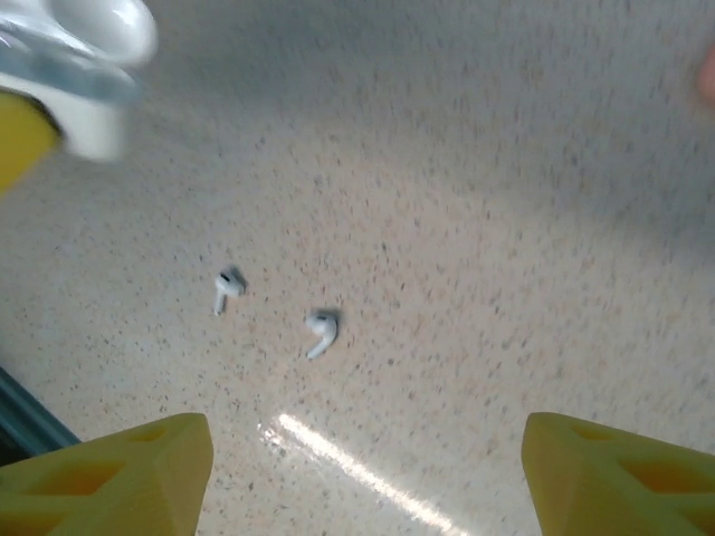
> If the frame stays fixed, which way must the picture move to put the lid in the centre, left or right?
right
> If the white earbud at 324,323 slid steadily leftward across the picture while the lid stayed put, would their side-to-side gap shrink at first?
yes
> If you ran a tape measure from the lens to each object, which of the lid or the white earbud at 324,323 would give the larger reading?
the white earbud
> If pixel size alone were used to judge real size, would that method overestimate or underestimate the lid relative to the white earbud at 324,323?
overestimate
